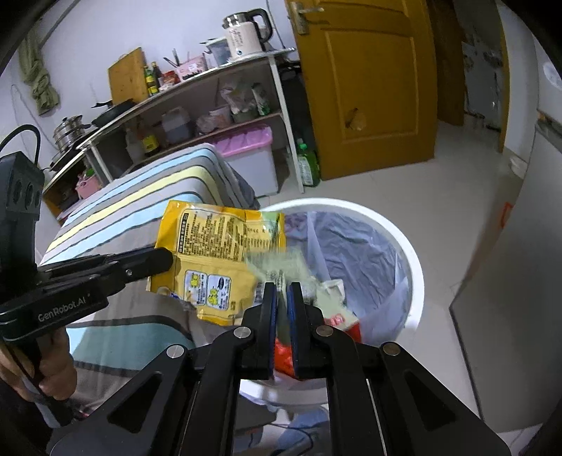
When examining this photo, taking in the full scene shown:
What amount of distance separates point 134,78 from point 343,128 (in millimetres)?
1281

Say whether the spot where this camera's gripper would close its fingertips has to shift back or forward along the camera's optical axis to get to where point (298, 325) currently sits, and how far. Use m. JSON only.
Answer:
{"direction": "back", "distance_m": 0.043}

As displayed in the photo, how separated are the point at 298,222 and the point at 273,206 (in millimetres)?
41

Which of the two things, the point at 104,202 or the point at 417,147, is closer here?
the point at 104,202

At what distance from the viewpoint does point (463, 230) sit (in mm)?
712

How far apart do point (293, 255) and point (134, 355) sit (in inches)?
6.20

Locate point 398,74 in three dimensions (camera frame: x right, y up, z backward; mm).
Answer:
(608, 828, -748)

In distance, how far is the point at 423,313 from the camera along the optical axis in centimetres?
54.4

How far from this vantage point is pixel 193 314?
18.8 cm

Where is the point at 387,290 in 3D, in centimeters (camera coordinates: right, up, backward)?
(13.5, -6.8, -24.1)

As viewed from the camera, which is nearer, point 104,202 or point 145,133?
point 104,202

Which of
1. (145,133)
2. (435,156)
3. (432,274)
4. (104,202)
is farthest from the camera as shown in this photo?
(435,156)

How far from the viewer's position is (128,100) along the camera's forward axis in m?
0.80

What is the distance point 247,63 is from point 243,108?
34.3 cm

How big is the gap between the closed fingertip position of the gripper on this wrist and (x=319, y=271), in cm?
23.0

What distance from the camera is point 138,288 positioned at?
0.18 metres

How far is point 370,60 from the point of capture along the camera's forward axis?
0.71 meters

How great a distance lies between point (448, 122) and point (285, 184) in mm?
2078

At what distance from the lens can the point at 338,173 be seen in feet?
3.70

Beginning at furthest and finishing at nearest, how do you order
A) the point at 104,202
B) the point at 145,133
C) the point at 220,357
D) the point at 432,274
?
the point at 145,133 > the point at 432,274 > the point at 104,202 > the point at 220,357

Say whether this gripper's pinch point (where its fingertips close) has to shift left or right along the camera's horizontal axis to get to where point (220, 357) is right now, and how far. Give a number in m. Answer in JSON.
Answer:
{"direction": "left", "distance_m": 0.021}

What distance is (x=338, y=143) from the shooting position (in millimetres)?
1012

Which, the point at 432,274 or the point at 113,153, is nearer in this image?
the point at 432,274

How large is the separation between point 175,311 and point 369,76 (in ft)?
3.80

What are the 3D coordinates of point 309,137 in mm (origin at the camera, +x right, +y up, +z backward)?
(161, 520, -1050)

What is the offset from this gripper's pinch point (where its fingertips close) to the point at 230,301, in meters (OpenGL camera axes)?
(-0.040, -0.015, -0.033)

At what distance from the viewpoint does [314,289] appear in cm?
14.1
